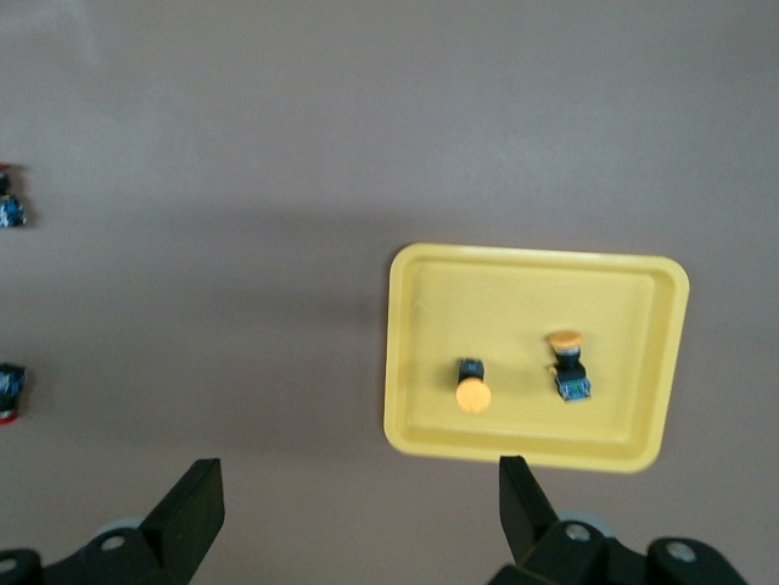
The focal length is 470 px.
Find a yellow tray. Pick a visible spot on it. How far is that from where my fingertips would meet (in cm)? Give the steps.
Where the fingertips would meet: at (361, 466), depth ≈ 16.4 cm
Yellow tray: at (464, 301), depth ≈ 57.1 cm
Ahead = object depth − fingertip depth = 57.1 − 16.4 = 40.7 cm
Right of the fingertips ≈ 9.8 cm
Down from the fingertips ≈ -5.1 cm
Distance = √(ahead² + right² + down²) = √(40.7² + 9.8² + (-5.1)²) = 42.2 cm
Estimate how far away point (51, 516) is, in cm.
69.9
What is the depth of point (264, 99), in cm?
54.3
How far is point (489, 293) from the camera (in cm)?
56.6
